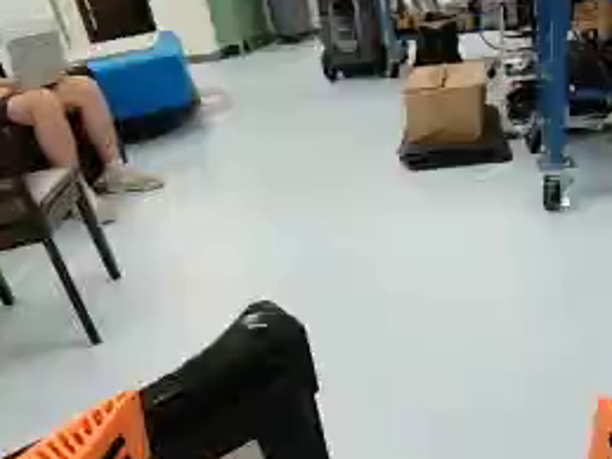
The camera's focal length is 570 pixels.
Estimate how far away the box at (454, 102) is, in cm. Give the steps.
Actual size ~ 38.1 cm
Edge pixels: (405, 102), (483, 102)
Size in the image = 483 - 405 = 78 px
Depth = focal length * actual size / size in the image = 570 * 38.1 / 78 = 278.4 cm
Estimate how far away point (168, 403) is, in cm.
19.7
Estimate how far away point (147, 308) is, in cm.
192.6
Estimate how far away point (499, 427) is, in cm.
126.3
